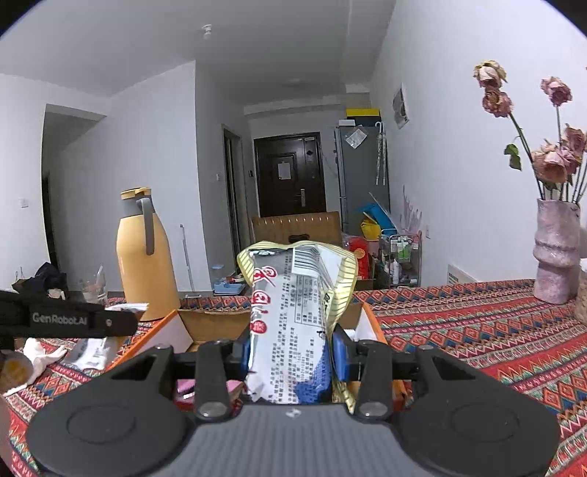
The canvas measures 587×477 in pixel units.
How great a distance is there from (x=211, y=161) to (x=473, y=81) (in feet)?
9.259

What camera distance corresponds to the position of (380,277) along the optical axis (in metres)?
2.115

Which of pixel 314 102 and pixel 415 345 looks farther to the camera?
pixel 314 102

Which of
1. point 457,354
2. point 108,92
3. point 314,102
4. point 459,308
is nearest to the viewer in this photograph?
point 457,354

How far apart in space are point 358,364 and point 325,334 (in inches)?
0.94

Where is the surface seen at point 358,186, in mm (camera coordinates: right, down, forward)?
(707, -874, 2893)

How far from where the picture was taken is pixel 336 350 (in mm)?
106

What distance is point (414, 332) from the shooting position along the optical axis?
44.2cm

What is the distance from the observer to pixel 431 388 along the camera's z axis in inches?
2.39

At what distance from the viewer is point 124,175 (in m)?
2.674

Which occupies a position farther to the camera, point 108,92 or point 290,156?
point 290,156

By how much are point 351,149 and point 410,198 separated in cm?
107.6

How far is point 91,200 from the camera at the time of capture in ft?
9.150

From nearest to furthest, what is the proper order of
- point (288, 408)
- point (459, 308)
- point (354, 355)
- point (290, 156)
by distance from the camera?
1. point (288, 408)
2. point (354, 355)
3. point (459, 308)
4. point (290, 156)

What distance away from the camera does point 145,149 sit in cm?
257.8

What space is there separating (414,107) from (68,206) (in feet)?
14.128

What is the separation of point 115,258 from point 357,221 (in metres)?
3.016

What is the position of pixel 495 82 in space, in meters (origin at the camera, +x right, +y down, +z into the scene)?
(0.410, -0.373, 0.344)

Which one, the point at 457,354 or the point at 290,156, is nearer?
the point at 457,354

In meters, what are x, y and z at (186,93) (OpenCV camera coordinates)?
(-1.180, -1.877, 2.388)

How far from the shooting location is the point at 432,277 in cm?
170.6

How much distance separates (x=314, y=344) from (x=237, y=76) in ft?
12.652

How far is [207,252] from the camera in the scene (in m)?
2.856
